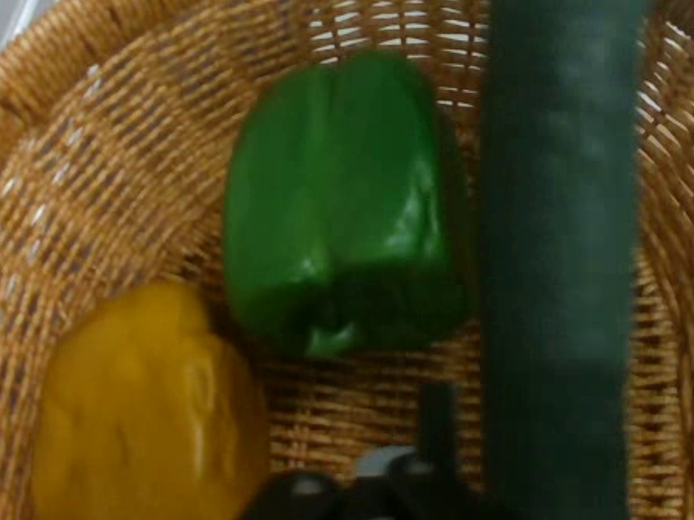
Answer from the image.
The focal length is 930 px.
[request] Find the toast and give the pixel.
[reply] not in this picture
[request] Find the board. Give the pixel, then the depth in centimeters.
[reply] no board visible
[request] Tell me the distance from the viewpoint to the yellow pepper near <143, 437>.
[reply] approx. 23.4 cm
